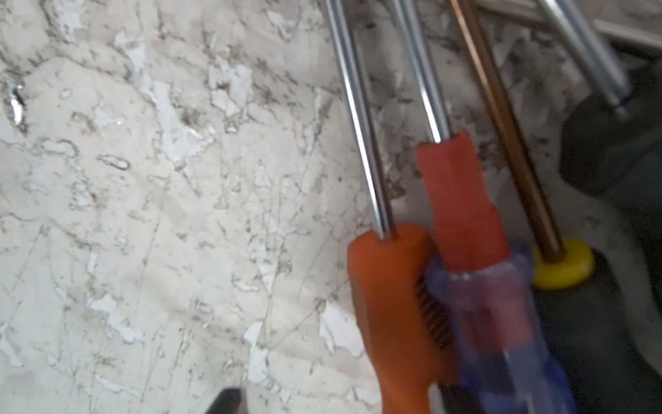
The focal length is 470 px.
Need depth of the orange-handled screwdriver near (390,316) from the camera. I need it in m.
0.099 m
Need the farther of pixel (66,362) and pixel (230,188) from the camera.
pixel (66,362)
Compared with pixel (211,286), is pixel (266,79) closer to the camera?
yes
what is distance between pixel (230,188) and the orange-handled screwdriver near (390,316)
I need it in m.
0.047 m
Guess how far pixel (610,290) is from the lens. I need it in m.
0.091 m
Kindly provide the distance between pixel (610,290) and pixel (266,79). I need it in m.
0.080 m
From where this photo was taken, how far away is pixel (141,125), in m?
0.113 m
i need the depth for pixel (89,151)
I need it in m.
0.119 m
